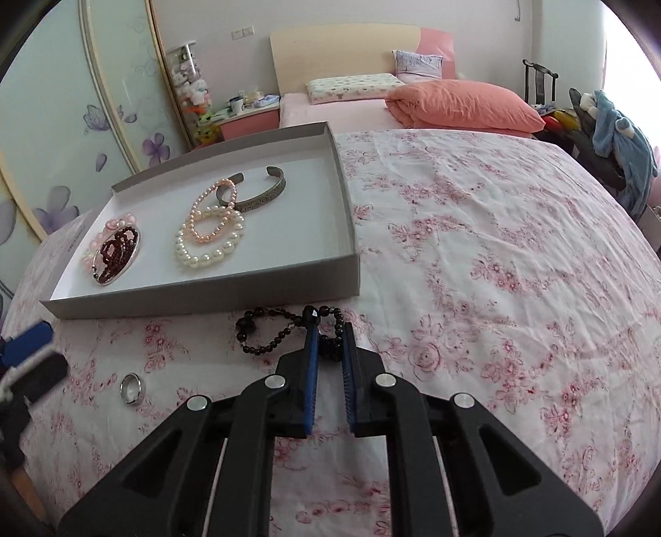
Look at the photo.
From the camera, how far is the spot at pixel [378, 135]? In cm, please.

I'd say 29 centimeters.

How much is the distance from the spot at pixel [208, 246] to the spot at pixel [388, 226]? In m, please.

Looks like 0.14 meters.

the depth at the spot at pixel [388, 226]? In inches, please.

The camera is 7 inches from the spot at pixel [388, 226].

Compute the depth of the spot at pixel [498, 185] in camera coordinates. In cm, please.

About 20 centimeters.

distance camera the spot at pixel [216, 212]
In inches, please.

8 inches or so.

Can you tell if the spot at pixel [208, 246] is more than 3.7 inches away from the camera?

yes

